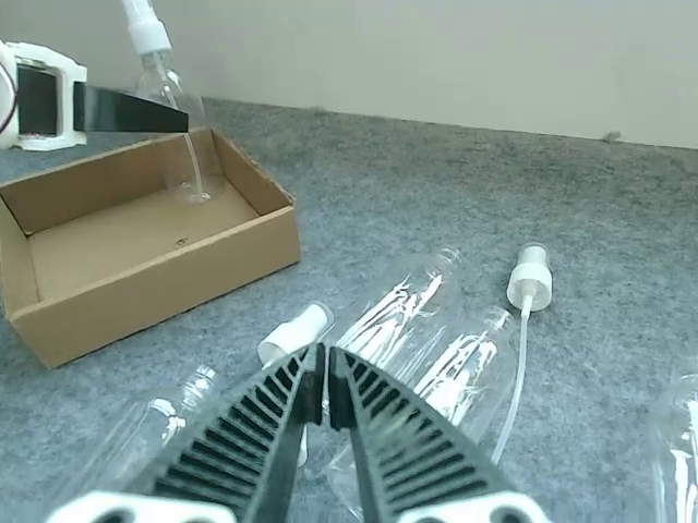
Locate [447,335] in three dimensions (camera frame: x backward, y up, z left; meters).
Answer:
(-0.260, -0.039, -0.046)

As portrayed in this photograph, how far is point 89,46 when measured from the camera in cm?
55.6

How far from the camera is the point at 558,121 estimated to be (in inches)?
16.18

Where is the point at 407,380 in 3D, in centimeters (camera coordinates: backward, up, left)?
(-23.9, -5.8, -2.2)

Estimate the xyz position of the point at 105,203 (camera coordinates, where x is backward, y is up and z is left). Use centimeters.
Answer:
(-36.8, 4.4, 19.1)

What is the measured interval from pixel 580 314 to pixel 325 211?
0.18 m

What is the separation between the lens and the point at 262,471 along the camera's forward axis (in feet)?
0.28

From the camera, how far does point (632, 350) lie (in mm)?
245

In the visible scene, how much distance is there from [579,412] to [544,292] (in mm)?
64

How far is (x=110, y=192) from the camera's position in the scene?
365 mm

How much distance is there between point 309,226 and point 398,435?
0.852ft

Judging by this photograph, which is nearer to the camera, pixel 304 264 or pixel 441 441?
pixel 441 441

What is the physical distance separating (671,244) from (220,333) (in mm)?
274

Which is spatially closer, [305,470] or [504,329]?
[305,470]

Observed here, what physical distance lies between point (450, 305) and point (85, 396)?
0.19 meters

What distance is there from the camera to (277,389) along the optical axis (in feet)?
0.37

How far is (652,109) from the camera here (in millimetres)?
379

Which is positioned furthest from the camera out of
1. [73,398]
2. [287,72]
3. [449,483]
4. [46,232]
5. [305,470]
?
[287,72]

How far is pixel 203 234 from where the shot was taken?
0.34 metres

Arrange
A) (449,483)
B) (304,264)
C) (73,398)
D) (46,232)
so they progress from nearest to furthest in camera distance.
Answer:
(449,483) → (73,398) → (304,264) → (46,232)

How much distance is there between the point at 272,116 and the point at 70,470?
0.36 m

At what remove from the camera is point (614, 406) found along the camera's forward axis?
0.729ft

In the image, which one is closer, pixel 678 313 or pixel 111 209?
pixel 678 313
